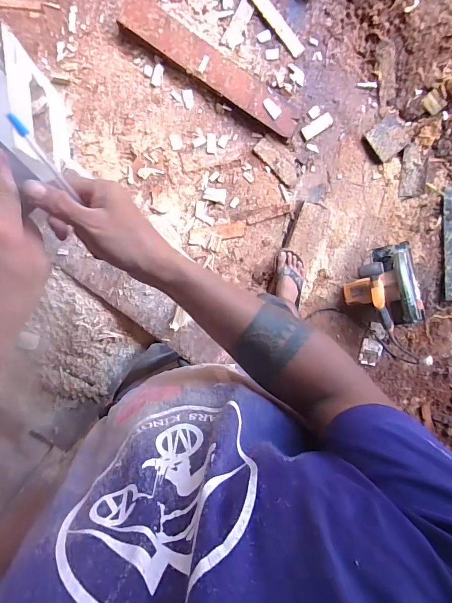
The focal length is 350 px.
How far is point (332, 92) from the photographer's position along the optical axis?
1305mm

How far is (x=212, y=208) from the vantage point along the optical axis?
128.4cm

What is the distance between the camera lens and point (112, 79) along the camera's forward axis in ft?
3.959

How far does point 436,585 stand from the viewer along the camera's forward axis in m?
0.174

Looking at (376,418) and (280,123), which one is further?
(280,123)

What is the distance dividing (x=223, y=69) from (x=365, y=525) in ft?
4.457

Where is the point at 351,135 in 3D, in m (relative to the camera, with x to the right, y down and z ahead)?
(0.469, -0.622, 1.301)

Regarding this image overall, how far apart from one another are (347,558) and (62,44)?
154.7cm

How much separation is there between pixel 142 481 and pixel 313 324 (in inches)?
45.33

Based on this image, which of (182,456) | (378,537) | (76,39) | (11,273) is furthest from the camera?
(76,39)

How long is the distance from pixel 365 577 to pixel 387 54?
5.178 ft

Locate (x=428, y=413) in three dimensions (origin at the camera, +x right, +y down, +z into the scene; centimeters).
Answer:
(78.0, 43.0, 134.1)

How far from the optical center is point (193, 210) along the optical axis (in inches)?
50.23

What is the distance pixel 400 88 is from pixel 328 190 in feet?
1.457

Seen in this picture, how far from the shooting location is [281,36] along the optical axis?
1.260m

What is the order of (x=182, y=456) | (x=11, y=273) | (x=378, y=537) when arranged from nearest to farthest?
1. (x=378, y=537)
2. (x=11, y=273)
3. (x=182, y=456)

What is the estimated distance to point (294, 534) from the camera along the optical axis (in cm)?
19.8

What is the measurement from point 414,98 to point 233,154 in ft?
2.296

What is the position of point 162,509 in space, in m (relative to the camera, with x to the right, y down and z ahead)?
(-0.044, 0.146, 0.244)

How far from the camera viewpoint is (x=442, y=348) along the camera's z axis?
1.324 m

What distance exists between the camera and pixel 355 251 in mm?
1350

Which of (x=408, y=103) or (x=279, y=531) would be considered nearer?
(x=279, y=531)

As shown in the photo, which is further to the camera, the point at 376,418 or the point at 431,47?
the point at 431,47
